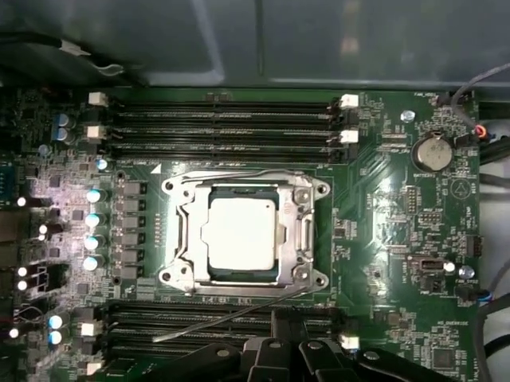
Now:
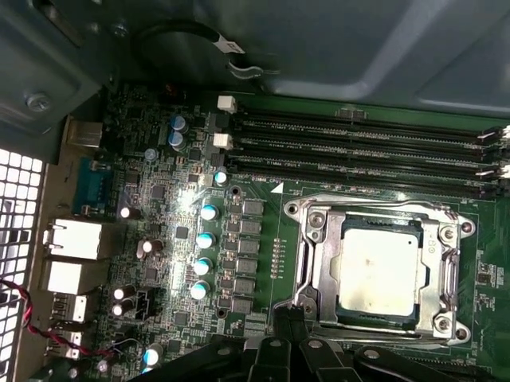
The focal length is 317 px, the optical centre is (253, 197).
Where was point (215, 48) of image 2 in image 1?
[65, 52]
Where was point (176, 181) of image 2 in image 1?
[69, 171]
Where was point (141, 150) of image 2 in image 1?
[36, 147]
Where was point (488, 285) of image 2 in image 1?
[343, 238]
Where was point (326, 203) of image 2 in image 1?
[196, 178]
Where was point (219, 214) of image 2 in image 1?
[108, 196]
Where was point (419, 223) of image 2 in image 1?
[277, 188]
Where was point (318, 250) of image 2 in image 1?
[190, 220]
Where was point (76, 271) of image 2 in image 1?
out of view
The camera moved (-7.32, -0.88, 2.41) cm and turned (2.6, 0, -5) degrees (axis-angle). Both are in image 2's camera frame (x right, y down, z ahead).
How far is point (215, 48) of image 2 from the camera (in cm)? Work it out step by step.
In image 1: (65, 52)
Lens distortion: small
Without the rotation = (65, 52) rotated by (-2.6, 0, 5) degrees = (81, 54)
Shift in x = 81 - 215 = -134 px
Pixels from centre = 81 - 253 = -172 px
Depth = (focal length * move right - pixels from centre * move ahead) / shift = (317 * (-7.32) - (-172) * 2.41) / (-134) = (-2320.44 - (-414.52)) / (-134) = -1905.92 / (-134) = 14.2 cm
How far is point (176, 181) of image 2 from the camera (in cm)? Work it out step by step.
In image 1: (69, 171)
Lens distortion: small
Without the rotation = (69, 171) rotated by (-2.6, 0, 5) degrees = (72, 170)
Shift in x = 72 - 176 = -104 px
Pixels from centre = 72 - 253 = -181 px
Depth = (focal length * move right - pixels from centre * move ahead) / shift = (317 * (-7.32) - (-181) * 2.41) / (-104) = (-2320.44 - (-436.21)) / (-104) = -1884.23 / (-104) = 18.1 cm
